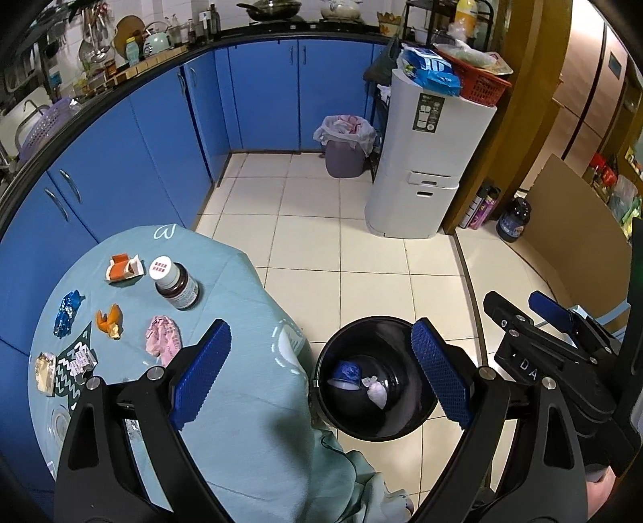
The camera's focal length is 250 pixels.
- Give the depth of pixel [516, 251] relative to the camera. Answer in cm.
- about 105 cm
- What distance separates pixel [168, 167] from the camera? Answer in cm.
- about 81 cm
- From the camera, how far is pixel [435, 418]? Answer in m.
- about 0.68 m
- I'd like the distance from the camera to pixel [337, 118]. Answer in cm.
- about 120 cm
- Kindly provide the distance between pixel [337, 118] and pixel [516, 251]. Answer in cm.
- about 123 cm
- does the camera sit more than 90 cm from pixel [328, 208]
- yes
